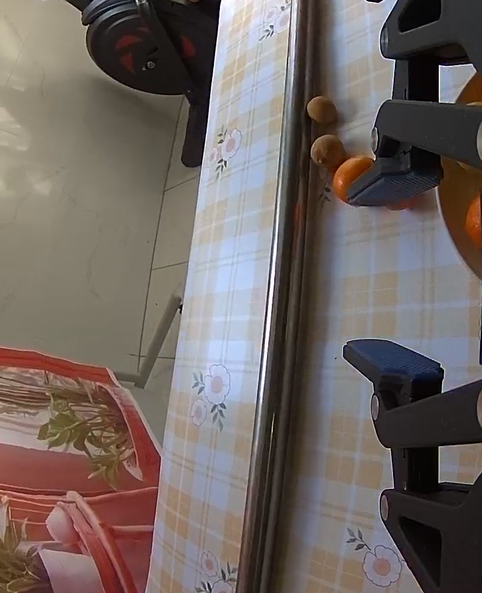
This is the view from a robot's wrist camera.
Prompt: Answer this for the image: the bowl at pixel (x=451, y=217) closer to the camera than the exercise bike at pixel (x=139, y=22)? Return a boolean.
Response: True

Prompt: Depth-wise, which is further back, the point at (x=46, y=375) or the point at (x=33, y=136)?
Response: The point at (x=33, y=136)

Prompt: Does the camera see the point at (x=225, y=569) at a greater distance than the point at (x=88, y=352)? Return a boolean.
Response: False

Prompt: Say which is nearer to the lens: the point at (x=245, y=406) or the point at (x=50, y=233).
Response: The point at (x=245, y=406)

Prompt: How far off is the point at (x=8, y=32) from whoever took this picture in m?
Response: 1.241 m

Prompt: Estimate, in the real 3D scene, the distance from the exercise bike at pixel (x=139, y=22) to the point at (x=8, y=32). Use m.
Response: 0.560 m

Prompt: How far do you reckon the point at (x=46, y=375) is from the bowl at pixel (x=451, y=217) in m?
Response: 1.018 m

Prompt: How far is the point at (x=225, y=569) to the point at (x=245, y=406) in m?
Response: 0.158 m

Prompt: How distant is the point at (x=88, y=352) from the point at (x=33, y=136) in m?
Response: 0.715 m

